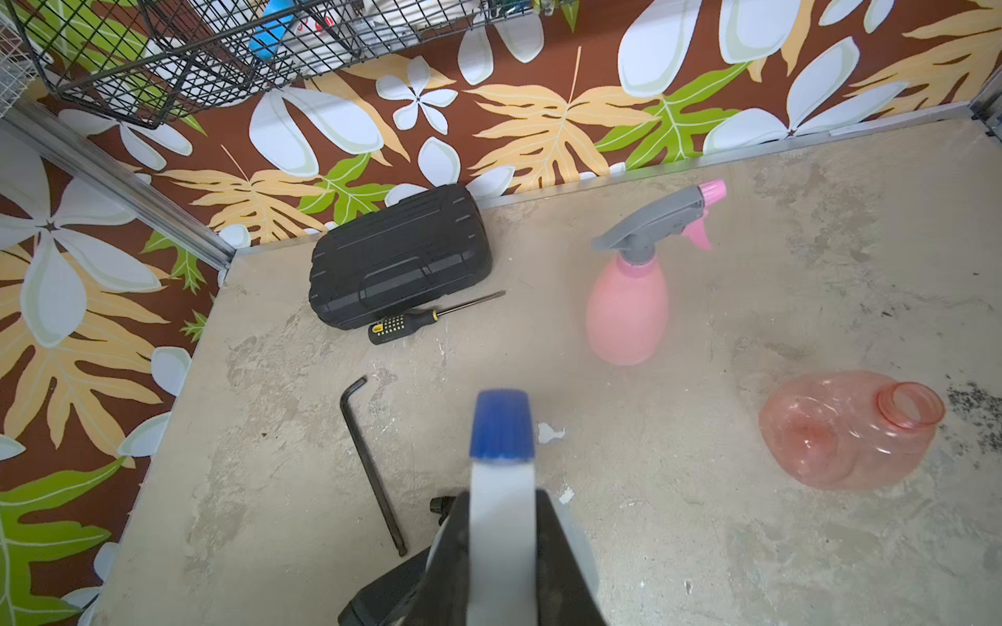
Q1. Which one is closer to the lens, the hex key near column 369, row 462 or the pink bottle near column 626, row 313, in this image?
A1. pink bottle

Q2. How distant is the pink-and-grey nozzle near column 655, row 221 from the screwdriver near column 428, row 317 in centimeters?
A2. 31.1

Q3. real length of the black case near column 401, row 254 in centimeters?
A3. 24.6

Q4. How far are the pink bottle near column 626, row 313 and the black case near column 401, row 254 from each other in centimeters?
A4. 28.7

